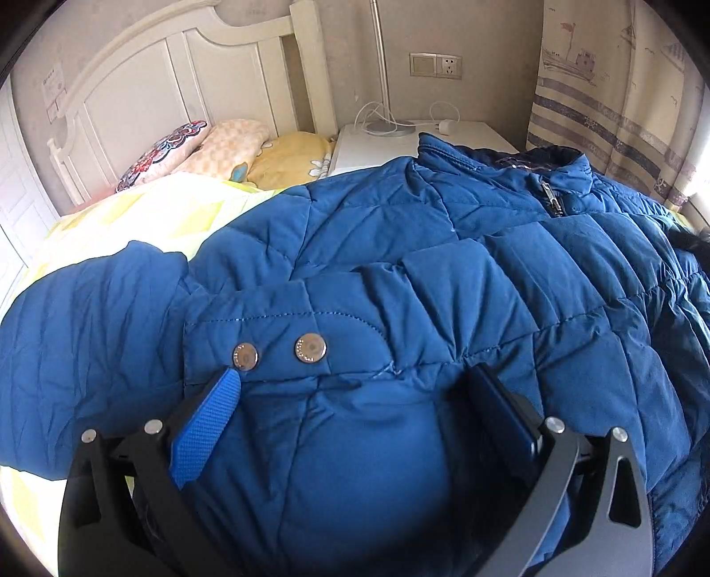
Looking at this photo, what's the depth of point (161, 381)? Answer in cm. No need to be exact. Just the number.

10

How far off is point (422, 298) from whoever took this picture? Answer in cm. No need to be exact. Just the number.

11

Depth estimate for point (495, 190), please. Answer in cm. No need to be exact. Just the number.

17

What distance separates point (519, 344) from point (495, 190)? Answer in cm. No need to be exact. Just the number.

13

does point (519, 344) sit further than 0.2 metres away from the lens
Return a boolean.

False

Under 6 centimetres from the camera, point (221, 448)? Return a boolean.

False

